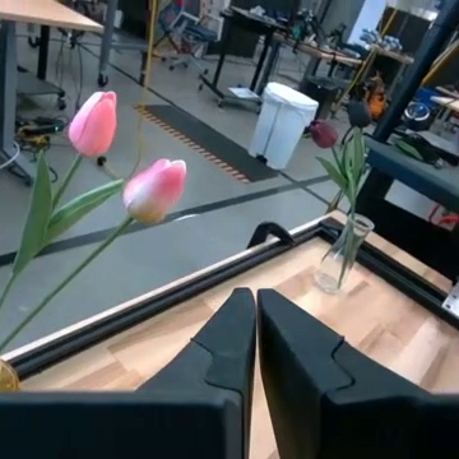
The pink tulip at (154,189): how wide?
0.028 metres
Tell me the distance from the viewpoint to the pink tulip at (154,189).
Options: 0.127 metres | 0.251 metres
0.251 metres
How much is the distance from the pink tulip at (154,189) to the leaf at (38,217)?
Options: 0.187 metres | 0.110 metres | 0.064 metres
0.110 metres
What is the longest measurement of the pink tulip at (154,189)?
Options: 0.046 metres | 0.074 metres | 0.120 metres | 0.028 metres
0.046 metres
